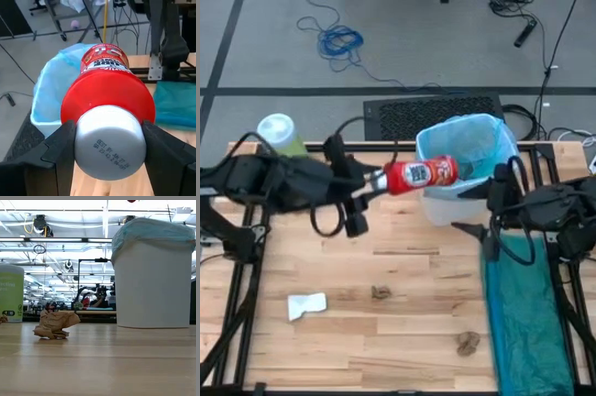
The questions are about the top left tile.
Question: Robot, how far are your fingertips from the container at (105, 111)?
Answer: around 2.1 cm

